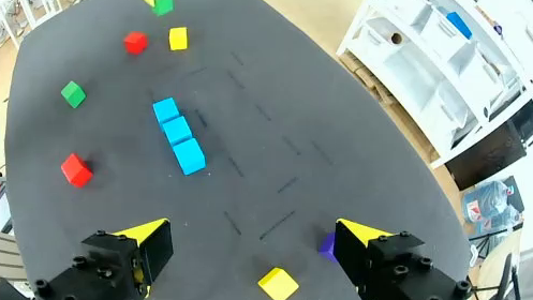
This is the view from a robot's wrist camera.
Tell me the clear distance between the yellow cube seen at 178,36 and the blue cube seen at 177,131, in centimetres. 16.9 cm
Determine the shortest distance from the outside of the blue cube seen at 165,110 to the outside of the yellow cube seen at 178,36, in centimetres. 13.7 cm
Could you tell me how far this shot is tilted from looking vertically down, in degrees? 27 degrees
